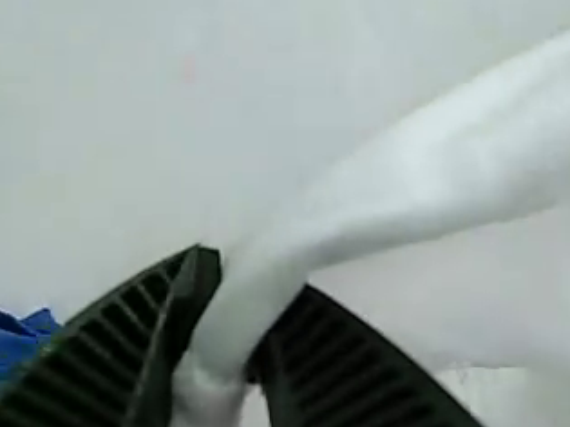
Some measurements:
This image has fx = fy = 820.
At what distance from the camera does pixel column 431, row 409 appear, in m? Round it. 0.10m
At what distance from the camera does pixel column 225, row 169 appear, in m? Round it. 0.42m
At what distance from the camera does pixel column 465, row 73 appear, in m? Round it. 0.36m
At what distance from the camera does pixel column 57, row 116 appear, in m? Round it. 0.51m
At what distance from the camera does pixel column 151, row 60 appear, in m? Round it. 0.47m
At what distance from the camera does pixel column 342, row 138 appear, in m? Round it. 0.39m
